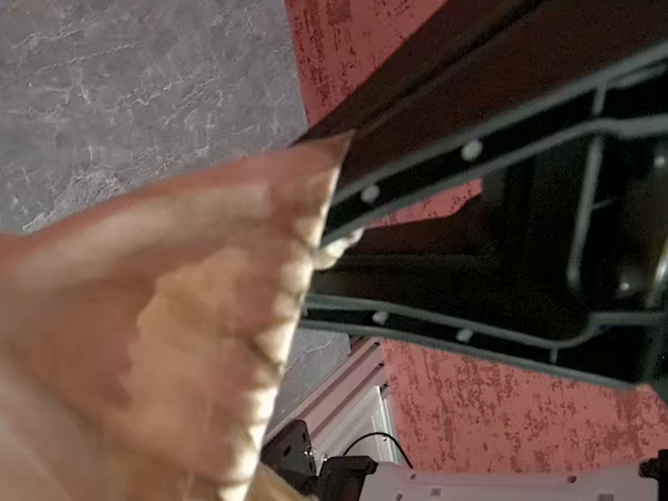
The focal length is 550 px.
Q: For the spot at pixel [435, 65] and the spot at pixel [500, 461], whose distance to the camera is larger?
a. the spot at pixel [435, 65]
b. the spot at pixel [500, 461]
A: b
Q: If I'm looking through this camera, how far away is the spot at pixel [530, 38]?
a. 2.9 cm
b. 1.6 cm
c. 5.2 cm
d. 9.2 cm
A: d
Q: I need to know which of the spot at pixel [360, 185] and the spot at pixel [320, 63] is farther from the camera.
a. the spot at pixel [320, 63]
b. the spot at pixel [360, 185]
A: a
Q: Find the depth of the spot at pixel [513, 298].
a. 11.6 cm
b. 7.9 cm
A: a
Q: Can you tell how far the spot at pixel [280, 94] is from the camera?
a. 65.0 cm
b. 43.4 cm
A: a
